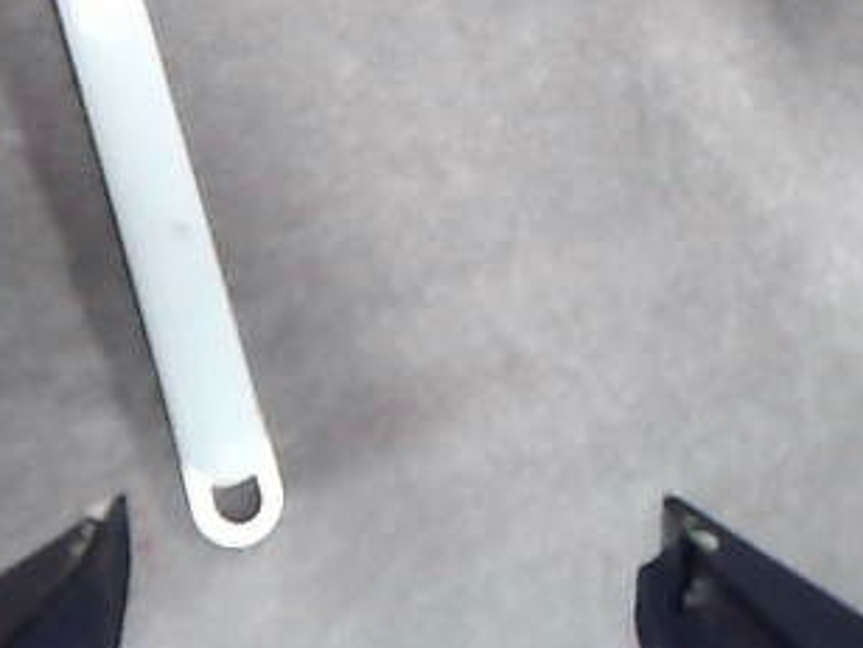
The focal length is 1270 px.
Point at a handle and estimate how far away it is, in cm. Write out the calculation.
Location: (183, 298)
Edges: (109, 197), (190, 175)
Size in pixels = √((190 - 109)² + (197 - 175)²) = 84 px
Real size ≈ 1.8 cm
Depth = focal length · real size / size in pixels = 1270 · 1.8 / 84 = 27.2 cm
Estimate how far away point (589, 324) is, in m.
0.309
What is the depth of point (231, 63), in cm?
30.8
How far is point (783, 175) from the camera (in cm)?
33.9
